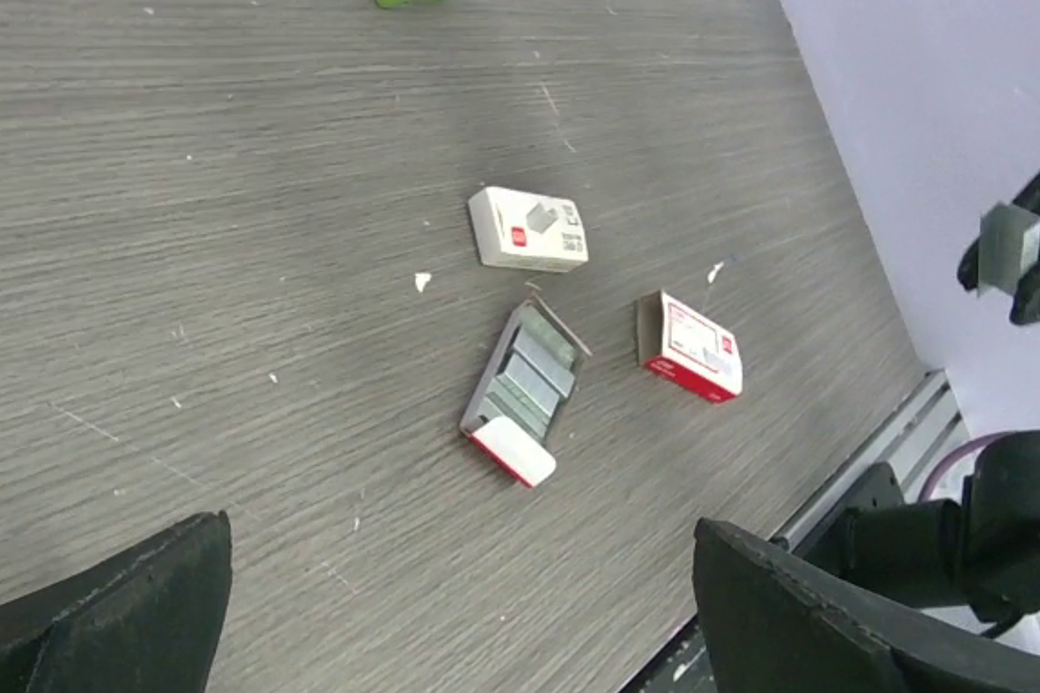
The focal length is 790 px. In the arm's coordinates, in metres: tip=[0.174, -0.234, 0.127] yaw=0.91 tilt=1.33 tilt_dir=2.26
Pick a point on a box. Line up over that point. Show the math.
Box: pixel (690, 352)
Spot straight below the gripper: (211, 607)
Error right in the image ≈ 0.225 m
Error up in the image ≈ 0.150 m
Image right, in the arm's axes = (cos(yaw), sin(yaw)) = (cos(0.91), sin(0.91)) = (0.614, 0.790)
Image up, in the arm's axes = (-sin(yaw), cos(yaw)) = (-0.790, 0.614)
Move = error right × image right + error up × image up = 0.225 × (0.614, 0.790) + 0.150 × (-0.790, 0.614) = (0.020, 0.270) m
New position = tip + move = (0.174, -0.234) + (0.020, 0.270) = (0.194, 0.036) m
Distance to move = √(0.020² + 0.270²) = 0.271 m
Lined up already (within 0.02 m)? 0.271 ≥ 0.02, so no
